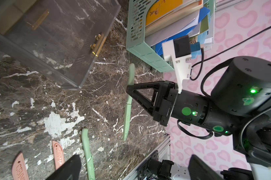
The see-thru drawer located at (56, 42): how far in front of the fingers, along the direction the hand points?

Close to 22.9 cm.

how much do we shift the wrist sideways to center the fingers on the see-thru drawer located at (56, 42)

From here, 18.4 cm to the left.

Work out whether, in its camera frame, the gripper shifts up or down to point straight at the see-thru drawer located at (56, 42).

The gripper should go up.

